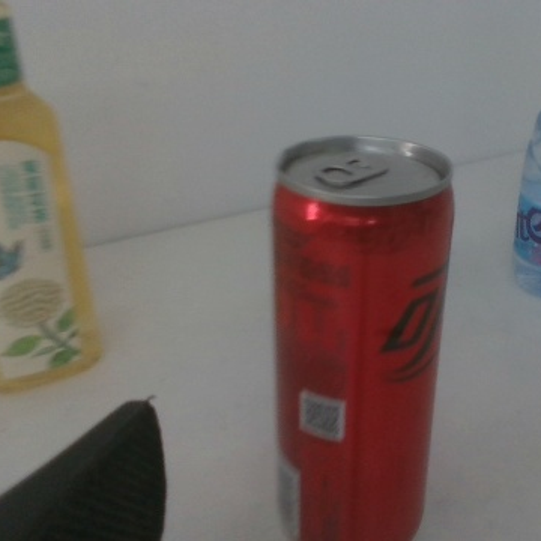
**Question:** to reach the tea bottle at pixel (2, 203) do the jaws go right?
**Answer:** No

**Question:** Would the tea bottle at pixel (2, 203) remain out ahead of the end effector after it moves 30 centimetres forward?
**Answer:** No

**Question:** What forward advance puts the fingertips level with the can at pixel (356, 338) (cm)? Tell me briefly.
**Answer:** To be level with the can at pixel (356, 338), the gripper must still advance 7.9 centimetres.

